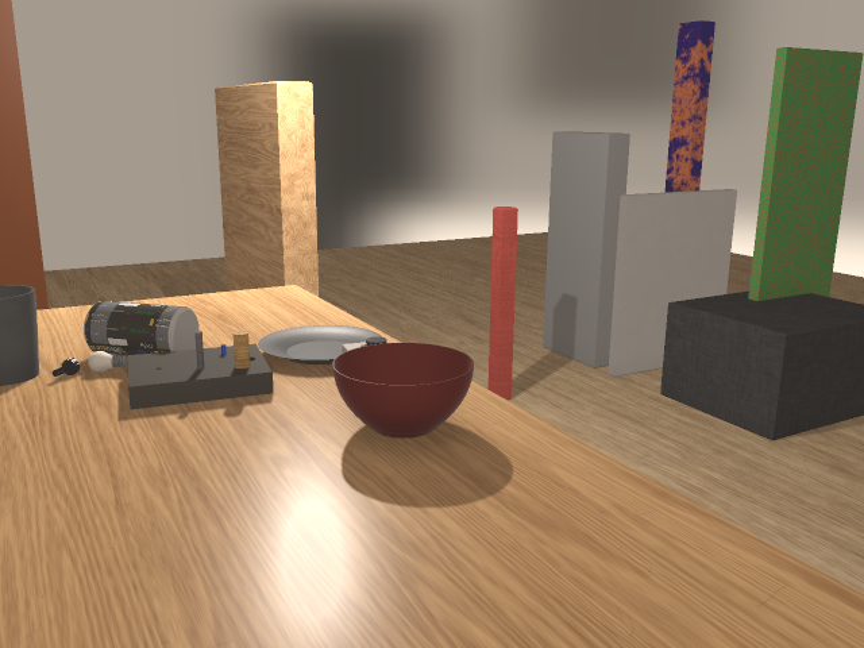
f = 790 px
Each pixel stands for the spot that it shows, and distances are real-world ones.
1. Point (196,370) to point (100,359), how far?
0.139 meters
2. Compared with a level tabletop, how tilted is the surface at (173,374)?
0 deg
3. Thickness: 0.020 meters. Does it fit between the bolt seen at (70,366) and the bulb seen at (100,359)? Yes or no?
no
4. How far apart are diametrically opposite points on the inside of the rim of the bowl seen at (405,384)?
0.132 meters
